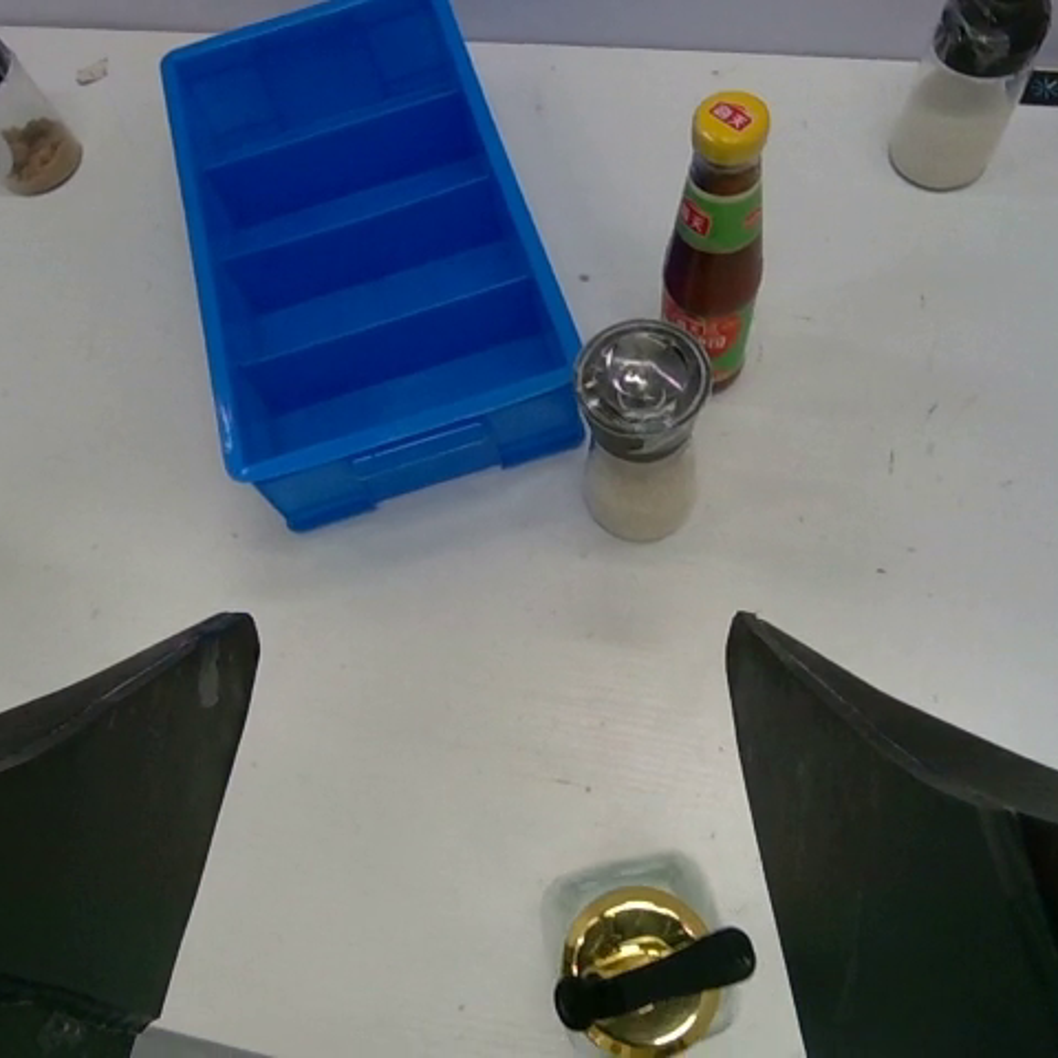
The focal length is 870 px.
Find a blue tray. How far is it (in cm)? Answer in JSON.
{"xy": [389, 329], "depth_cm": 51.2}
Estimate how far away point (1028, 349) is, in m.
0.522
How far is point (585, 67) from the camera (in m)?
0.652
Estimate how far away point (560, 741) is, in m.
0.464
